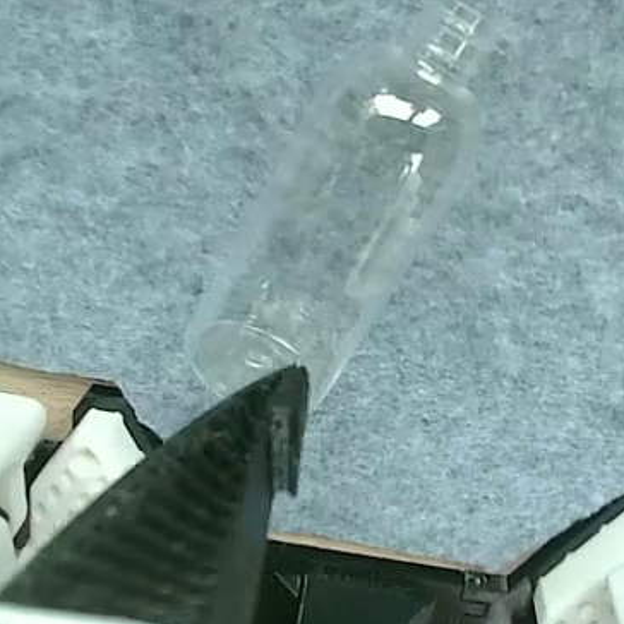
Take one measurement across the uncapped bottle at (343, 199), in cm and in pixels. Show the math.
True size ≈ 4.5 cm
Edge pixels: (280, 163), (419, 244)
Size in the image = √((419 - 280)² + (244 - 163)²) = 161 px
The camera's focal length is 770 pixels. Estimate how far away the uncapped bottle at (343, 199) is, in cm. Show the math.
Distance = focal length · true size / size in the image = 770 · 4.5 / 161 = 21.5 cm
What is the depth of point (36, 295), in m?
0.229
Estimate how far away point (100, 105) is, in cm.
21.0
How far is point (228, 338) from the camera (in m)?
0.232
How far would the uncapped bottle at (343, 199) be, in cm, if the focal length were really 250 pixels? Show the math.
Distance = focal length · true size / size in the image = 250 · 4.5 / 161 = 7.0 cm
